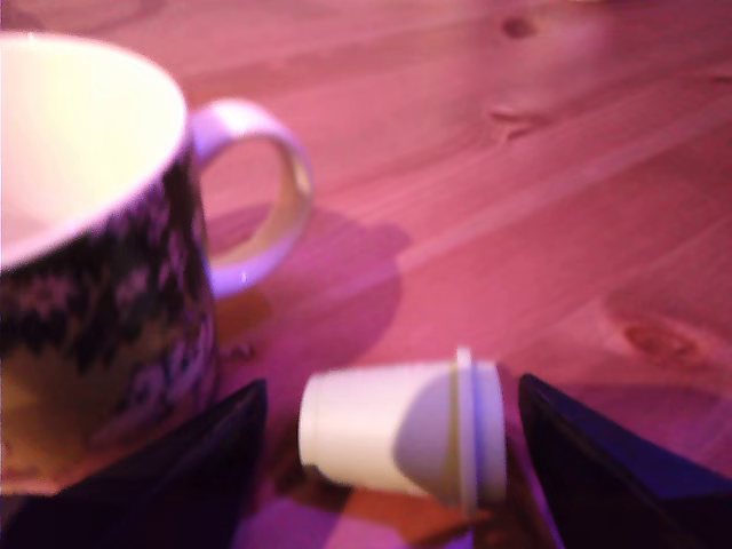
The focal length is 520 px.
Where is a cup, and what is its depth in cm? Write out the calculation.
Location: (418, 429)
Opposite edges: (298, 438), (504, 429)
Apparent size = √((504 - 298)² + (438 - 429)²) = 206 px
Real size ≈ 4.4 cm
Depth = focal length · real size / apparent size = 520 · 4.4 / 206 = 11.1 cm
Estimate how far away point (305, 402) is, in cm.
11.7
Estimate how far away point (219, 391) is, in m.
0.143
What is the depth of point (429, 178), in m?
0.226
